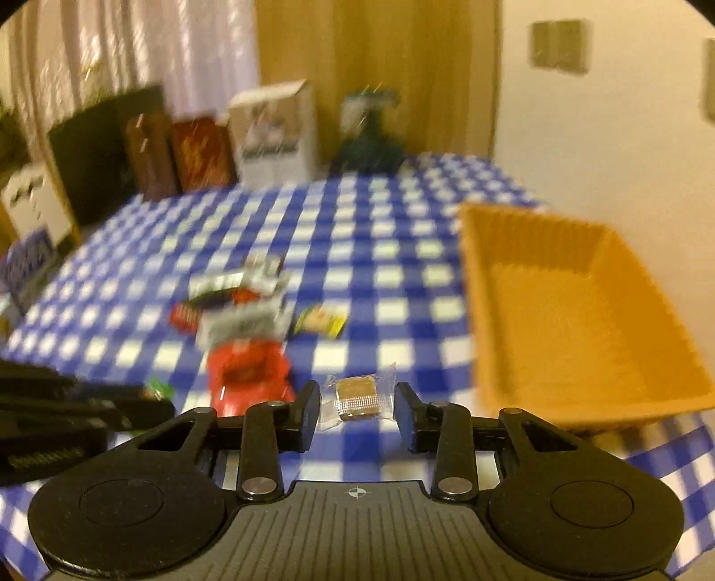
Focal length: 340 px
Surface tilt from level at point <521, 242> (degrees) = 77
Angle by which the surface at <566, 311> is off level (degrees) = 1
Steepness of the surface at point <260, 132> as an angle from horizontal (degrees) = 90
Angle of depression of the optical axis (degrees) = 39
